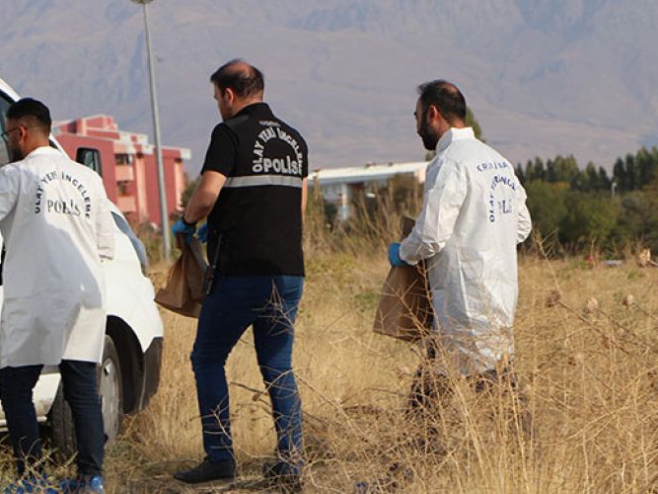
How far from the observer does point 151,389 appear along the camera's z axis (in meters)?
7.50

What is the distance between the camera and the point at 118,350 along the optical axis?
735cm

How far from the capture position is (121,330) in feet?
23.8

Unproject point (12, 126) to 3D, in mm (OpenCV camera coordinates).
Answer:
(-1348, -510, 6094)

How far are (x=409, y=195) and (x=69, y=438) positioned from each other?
14.0 meters

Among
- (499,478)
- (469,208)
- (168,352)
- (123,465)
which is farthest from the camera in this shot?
(168,352)

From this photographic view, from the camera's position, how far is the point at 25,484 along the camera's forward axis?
229 inches

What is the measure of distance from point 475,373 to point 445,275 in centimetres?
61

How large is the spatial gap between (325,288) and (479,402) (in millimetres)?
10049

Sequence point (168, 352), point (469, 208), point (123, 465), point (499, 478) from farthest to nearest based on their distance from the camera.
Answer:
point (168, 352) → point (123, 465) → point (469, 208) → point (499, 478)

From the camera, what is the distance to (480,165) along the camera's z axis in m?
5.77

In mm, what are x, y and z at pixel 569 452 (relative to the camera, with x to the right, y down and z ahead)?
(827, 707, 4931)

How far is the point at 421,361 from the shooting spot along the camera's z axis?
5.44m

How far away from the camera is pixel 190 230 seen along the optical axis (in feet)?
21.1

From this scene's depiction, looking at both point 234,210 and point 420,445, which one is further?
point 234,210

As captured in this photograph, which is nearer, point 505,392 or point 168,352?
point 505,392

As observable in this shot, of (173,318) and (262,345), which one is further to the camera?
(173,318)

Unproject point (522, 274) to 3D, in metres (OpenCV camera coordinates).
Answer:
(1.34, 0.19, 9.91)

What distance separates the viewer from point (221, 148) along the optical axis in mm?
6048

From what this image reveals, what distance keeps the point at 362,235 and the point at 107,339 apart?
11371mm

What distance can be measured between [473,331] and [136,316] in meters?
2.28

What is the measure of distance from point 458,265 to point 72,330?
5.33 ft

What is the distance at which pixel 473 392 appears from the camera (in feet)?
17.1
